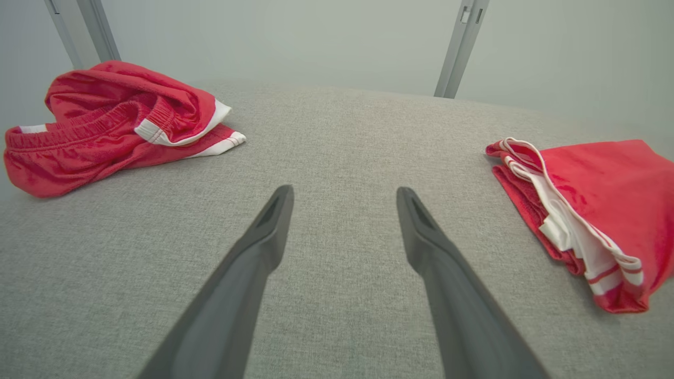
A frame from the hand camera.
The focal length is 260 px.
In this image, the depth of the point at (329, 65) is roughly 74.9 cm.
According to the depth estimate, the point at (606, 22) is 64.6 cm from the camera.
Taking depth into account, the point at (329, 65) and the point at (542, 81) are 64.5 cm apart.
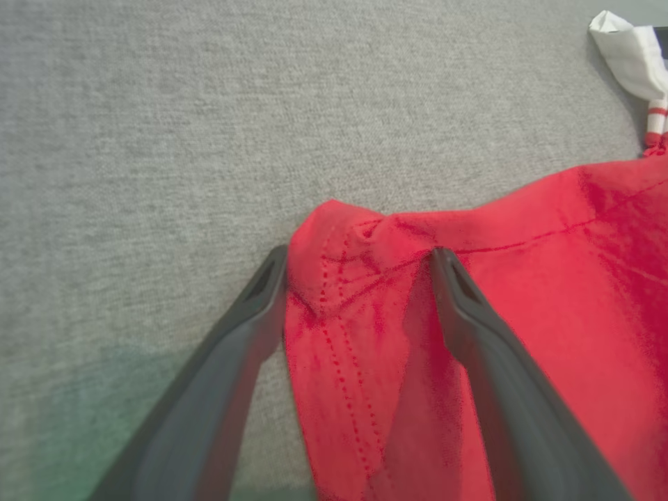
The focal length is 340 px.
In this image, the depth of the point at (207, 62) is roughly 10.7 cm.
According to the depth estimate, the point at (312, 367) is 8.9 cm from the camera.
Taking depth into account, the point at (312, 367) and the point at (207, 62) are 9.8 cm apart.
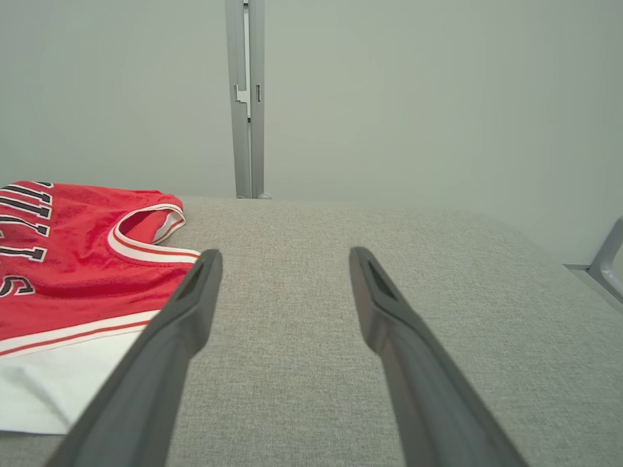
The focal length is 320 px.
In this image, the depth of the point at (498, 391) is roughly 24.5 cm.
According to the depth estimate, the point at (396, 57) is 69.7 cm from the camera.
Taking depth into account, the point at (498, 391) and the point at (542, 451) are 4.2 cm apart.
